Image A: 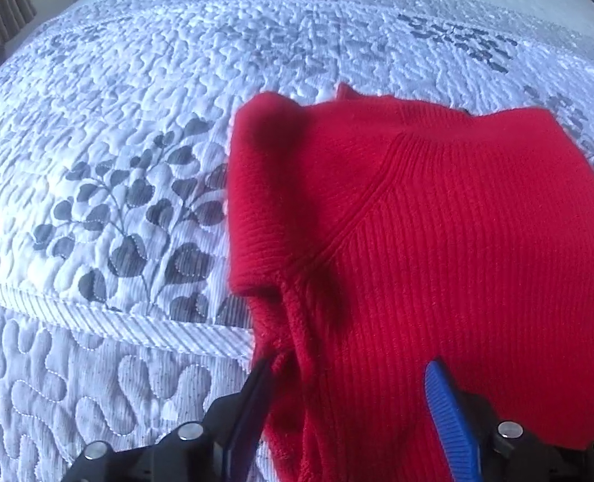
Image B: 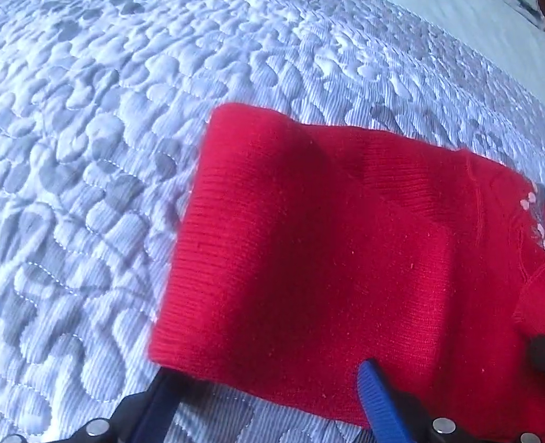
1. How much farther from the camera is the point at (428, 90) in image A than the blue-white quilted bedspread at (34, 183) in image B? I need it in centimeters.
16
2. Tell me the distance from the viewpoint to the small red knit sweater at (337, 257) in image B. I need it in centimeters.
14
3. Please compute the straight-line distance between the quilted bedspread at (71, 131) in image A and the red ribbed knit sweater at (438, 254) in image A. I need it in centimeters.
33
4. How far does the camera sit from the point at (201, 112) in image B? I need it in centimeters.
18
